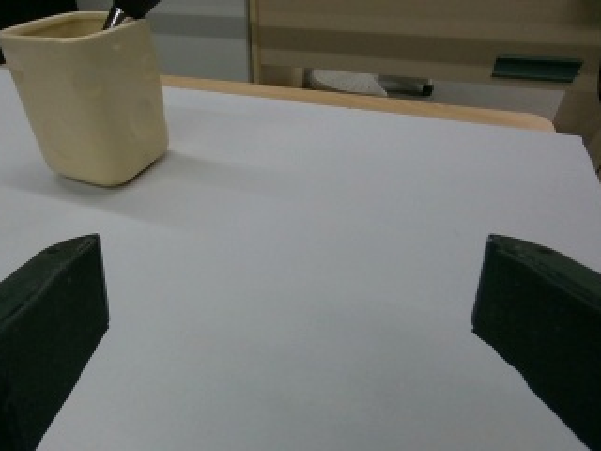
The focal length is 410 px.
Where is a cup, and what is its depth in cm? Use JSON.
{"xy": [87, 94], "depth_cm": 26.1}
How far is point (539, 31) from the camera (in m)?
1.126
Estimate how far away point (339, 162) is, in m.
0.329
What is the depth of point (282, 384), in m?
0.176
